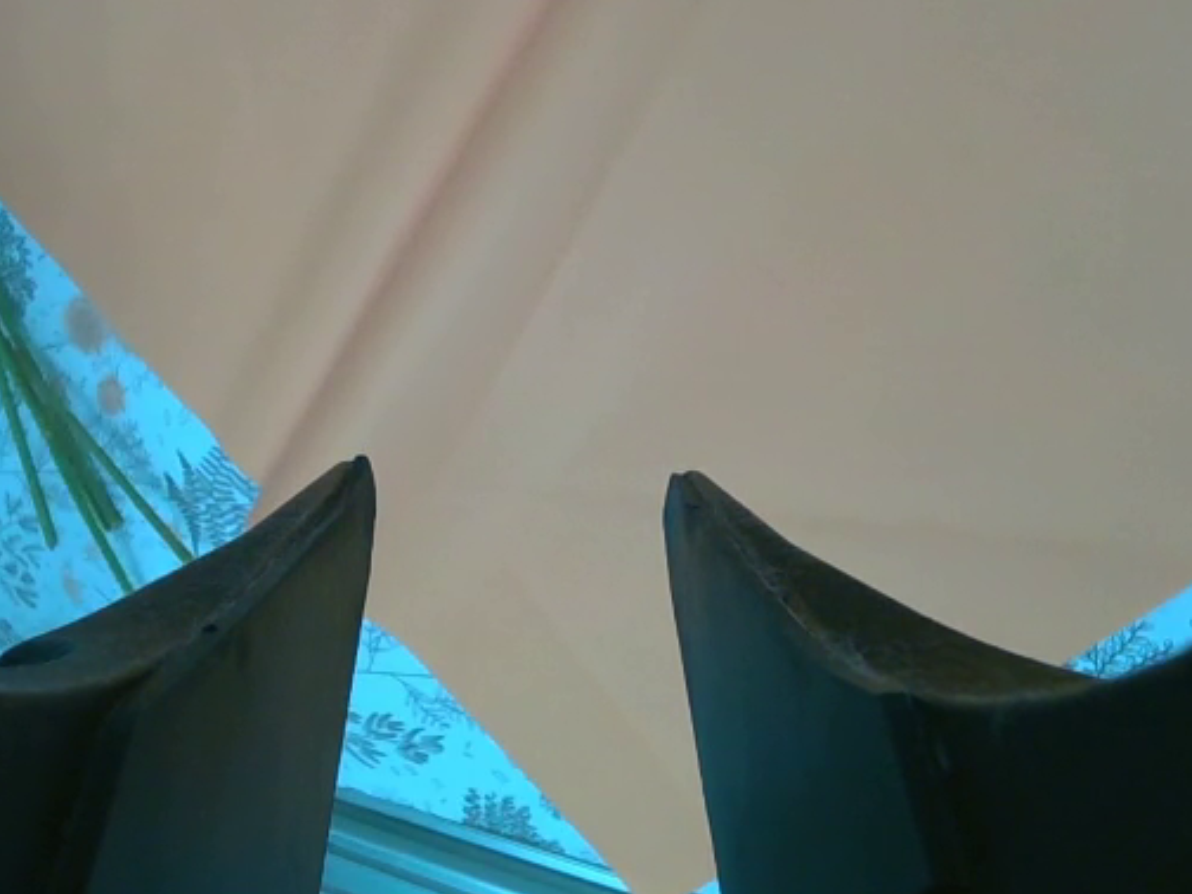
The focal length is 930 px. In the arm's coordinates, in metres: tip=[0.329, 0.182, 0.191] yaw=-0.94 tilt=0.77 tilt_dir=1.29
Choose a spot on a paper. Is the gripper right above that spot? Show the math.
Paper: at (547, 157)
Where the gripper would land: (806, 295)
Offset right in the picture ≈ -0.092 m
Offset up in the picture ≈ 0.040 m
Picture right, in the arm's axes = (cos(yaw), sin(yaw)) = (cos(-0.94), sin(-0.94)) = (0.590, -0.808)
Picture up, in the arm's axes = (-sin(yaw), cos(yaw)) = (0.808, 0.590)
Move = offset right × picture right + offset up × picture up = -0.092 × (0.590, -0.808) + 0.040 × (0.808, 0.590) = (-0.022, 0.098) m
Goal = tip + move = (0.329, 0.182) + (-0.022, 0.098) = (0.307, 0.280) m
Distance to move = √((-0.022)² + 0.098²) = 0.100 m
Lined up (within 0.02 m)? 0.100 ≥ 0.02, so no
